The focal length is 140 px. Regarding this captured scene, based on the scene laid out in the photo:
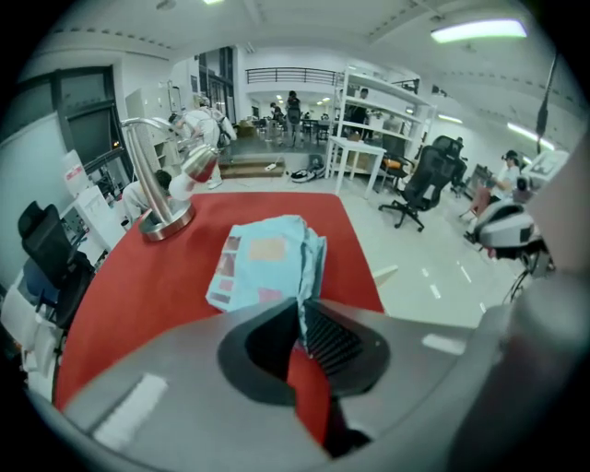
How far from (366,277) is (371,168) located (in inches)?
116.93

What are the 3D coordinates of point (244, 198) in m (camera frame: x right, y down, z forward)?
(-0.137, -0.085, 0.352)

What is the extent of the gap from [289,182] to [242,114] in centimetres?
592.4

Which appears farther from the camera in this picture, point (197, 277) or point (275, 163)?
point (275, 163)

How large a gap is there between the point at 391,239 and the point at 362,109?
109.00 inches

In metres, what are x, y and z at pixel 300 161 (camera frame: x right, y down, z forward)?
(0.098, -1.483, 2.815)

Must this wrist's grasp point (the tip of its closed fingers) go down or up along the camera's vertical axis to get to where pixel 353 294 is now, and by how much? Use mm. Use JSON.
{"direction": "down", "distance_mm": 38}

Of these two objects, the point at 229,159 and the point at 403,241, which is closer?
the point at 403,241

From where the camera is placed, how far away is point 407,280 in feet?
3.345

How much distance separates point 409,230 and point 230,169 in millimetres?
3168

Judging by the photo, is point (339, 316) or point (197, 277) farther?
point (197, 277)

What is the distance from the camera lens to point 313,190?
6.935 feet

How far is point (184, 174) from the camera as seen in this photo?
7.24 inches

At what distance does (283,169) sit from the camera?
2616 millimetres

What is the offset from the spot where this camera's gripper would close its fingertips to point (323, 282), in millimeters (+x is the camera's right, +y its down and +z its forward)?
(31, 22, 83)

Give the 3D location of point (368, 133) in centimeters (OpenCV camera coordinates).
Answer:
(138.6, -188.1, 218.5)

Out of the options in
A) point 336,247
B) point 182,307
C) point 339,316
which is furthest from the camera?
point 336,247

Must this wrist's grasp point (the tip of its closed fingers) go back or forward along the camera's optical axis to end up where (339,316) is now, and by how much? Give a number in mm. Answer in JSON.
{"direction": "back", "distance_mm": 39}

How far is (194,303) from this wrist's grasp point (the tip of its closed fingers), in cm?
16.2

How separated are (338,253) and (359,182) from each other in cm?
271.7

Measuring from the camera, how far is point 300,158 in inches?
109.54

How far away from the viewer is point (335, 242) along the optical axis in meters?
0.250

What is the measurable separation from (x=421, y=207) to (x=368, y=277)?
1.758 meters

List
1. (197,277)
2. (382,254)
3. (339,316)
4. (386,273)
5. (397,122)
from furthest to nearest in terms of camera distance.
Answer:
(397,122), (382,254), (386,273), (197,277), (339,316)

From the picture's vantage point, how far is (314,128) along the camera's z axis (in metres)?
3.776

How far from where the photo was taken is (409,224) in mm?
1609

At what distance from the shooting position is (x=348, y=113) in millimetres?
2329
